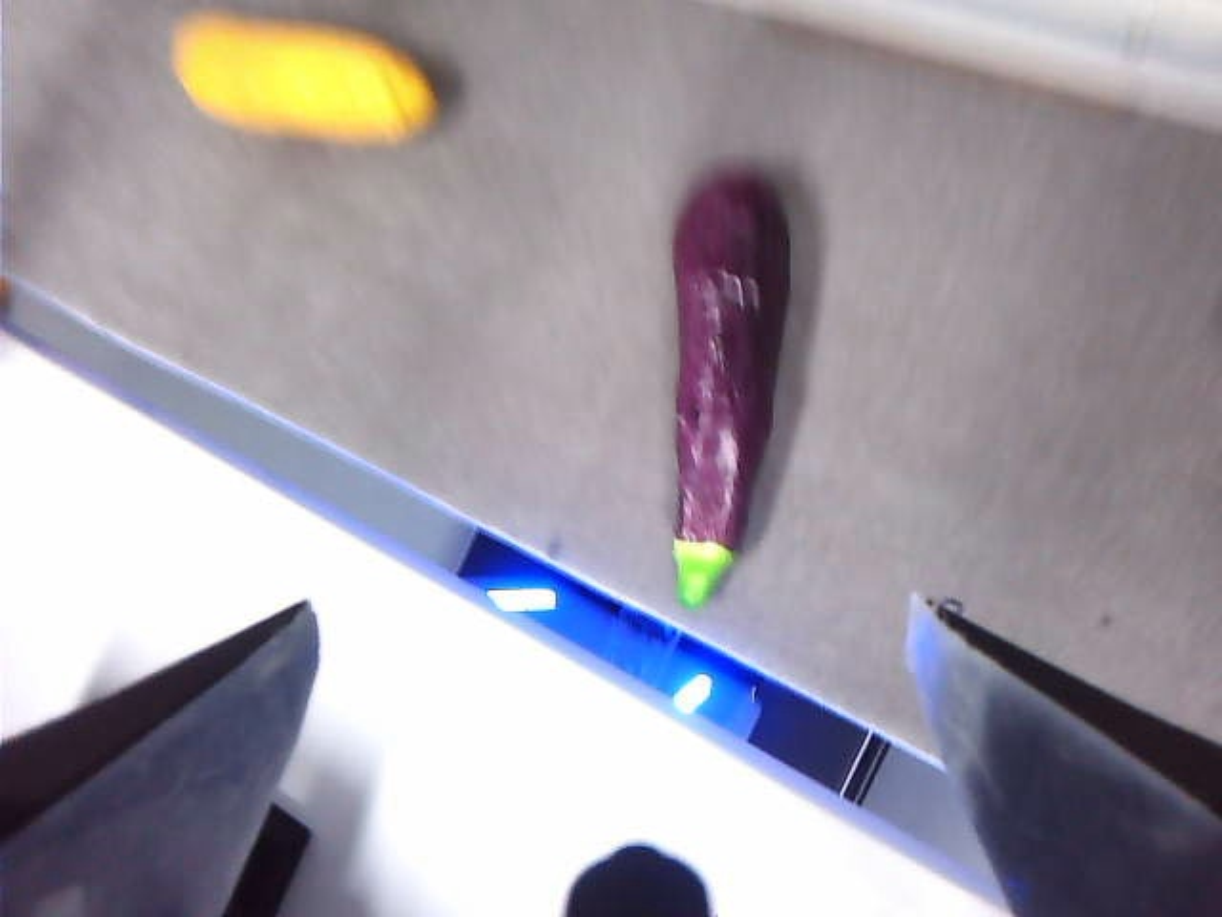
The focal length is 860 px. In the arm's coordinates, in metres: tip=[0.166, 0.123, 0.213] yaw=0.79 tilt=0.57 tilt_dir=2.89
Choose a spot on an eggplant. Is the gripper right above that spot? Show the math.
Eggplant: at (732, 230)
Spot straight below the gripper: (789, 582)
Error right in the picture ≈ -0.014 m
Error up in the picture ≈ 0.127 m
Picture right, in the arm's axes = (cos(yaw), sin(yaw)) = (cos(0.79), sin(0.79)) = (0.704, 0.710)
Picture up, in the arm's axes = (-sin(yaw), cos(yaw)) = (-0.710, 0.704)
Move = error right × picture right + error up × picture up = -0.014 × (0.704, 0.710) + 0.127 × (-0.710, 0.704) = (-0.100, 0.079) m
Target = tip + move = (0.166, 0.123) + (-0.100, 0.079) = (0.066, 0.202) m
Distance to move = √((-0.100)² + 0.079²) = 0.127 m
Lined up (within 0.02 m)? 0.127 ≥ 0.02, so no
